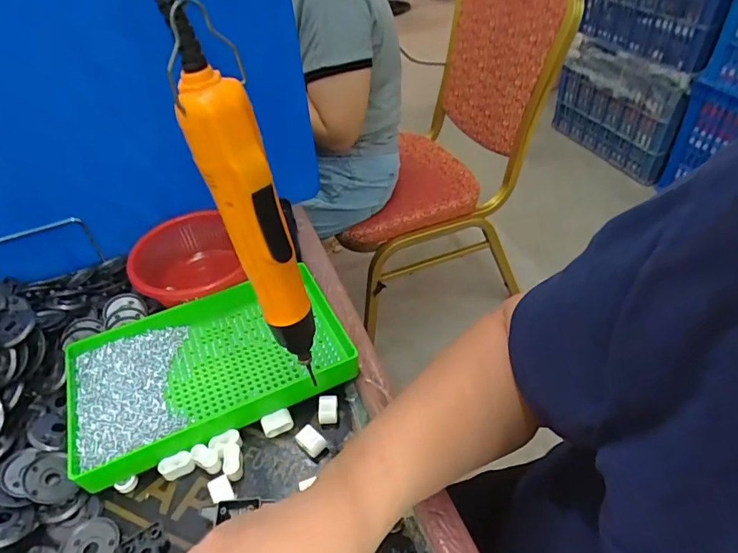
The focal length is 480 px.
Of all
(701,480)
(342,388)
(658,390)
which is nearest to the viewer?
(701,480)

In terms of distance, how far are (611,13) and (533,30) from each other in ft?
3.305

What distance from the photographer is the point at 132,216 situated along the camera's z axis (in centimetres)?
60.4

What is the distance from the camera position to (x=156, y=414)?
424 millimetres

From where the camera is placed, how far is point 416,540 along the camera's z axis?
1.171ft

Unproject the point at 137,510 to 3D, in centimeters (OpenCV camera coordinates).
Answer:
(-18.5, 18.7, 38.6)

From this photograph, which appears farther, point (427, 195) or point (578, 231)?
point (578, 231)

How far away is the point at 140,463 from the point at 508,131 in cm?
101.5

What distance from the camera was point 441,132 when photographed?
4.297 feet

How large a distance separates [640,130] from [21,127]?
1.849 metres

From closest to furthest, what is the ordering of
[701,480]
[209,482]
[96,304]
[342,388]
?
[701,480] → [209,482] → [342,388] → [96,304]

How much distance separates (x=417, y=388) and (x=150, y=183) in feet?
1.307

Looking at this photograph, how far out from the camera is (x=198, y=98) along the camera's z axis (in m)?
0.230

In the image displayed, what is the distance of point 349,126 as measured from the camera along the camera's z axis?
1.060 metres

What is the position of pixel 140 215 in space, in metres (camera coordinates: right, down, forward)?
(-0.286, -0.076, 0.603)

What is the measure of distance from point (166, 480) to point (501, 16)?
3.829ft

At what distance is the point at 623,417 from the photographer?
0.237 m

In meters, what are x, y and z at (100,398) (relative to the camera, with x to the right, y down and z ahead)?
(-0.240, 0.109, 0.430)

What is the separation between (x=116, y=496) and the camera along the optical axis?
0.392 m

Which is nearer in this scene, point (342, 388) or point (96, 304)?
point (342, 388)

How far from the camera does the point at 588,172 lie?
5.665ft

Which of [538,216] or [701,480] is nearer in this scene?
[701,480]

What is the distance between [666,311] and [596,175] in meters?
1.709
